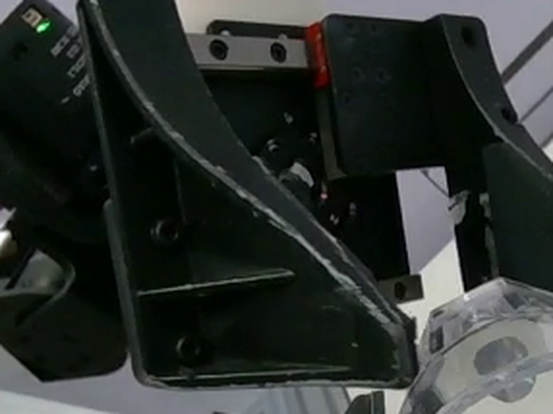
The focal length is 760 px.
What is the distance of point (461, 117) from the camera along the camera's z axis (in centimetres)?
24.7

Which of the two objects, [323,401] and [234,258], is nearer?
[234,258]

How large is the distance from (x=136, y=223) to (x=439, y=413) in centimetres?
9.8

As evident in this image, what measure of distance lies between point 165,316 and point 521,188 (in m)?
0.112

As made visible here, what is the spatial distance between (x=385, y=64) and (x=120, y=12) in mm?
91

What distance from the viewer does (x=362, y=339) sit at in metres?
0.149

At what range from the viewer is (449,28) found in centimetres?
25.4

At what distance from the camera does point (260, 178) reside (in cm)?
17.6

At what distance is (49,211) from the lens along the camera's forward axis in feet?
0.972

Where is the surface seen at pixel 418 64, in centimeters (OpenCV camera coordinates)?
(4.8, -4.7, 25.9)

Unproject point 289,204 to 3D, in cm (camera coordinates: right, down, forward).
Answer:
(0.3, 0.0, 17.1)

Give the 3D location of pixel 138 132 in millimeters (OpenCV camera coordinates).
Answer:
(-32, -17, 196)

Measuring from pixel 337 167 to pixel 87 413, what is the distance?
0.306m

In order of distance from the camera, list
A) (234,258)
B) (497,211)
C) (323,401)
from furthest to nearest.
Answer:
(323,401) > (497,211) > (234,258)

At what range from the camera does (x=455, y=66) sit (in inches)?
9.77

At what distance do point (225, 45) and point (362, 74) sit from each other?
0.046m

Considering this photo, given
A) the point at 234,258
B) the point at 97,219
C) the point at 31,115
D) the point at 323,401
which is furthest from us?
the point at 323,401

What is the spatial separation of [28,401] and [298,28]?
333 millimetres

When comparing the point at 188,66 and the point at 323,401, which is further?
the point at 323,401

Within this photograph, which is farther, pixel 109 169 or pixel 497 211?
pixel 497 211

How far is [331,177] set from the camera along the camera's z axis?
24.2 centimetres

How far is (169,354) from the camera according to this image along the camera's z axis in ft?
0.630

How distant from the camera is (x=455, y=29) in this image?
25.5 cm
